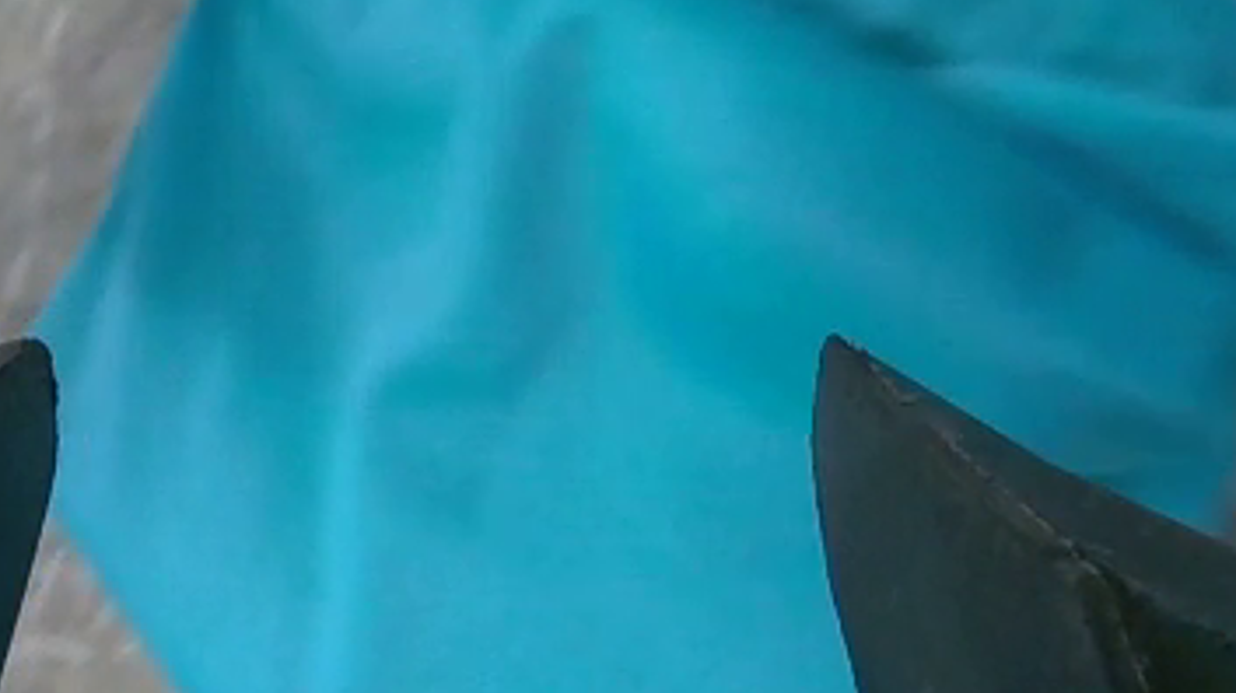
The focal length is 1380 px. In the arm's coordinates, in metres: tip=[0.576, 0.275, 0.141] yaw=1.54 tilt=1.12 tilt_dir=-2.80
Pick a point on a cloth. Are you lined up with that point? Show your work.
Cloth: at (512, 190)
Going straight down, the gripper lands at: (780, 373)
Error right in the image ≈ -0.050 m
Error up in the image ≈ 0.032 m
Image right, in the arm's axes = (cos(yaw), sin(yaw)) = (cos(1.54), sin(1.54)) = (0.031, 1.000)
Image up, in the arm's axes = (-sin(yaw), cos(yaw)) = (-1.000, 0.031)
Move = error right * image right + error up * image up = -0.050 * (0.031, 1.000) + 0.032 * (-1.000, 0.031) = (-0.034, -0.049) m
Target = tip + move = (0.576, 0.275) + (-0.034, -0.049) = (0.542, 0.226) m
Length of the move = sqrt((-0.034)^2 + (-0.049)^2) = 0.060 m
Lined up (within 0.02 m)? 0.060 >= 0.02, so no
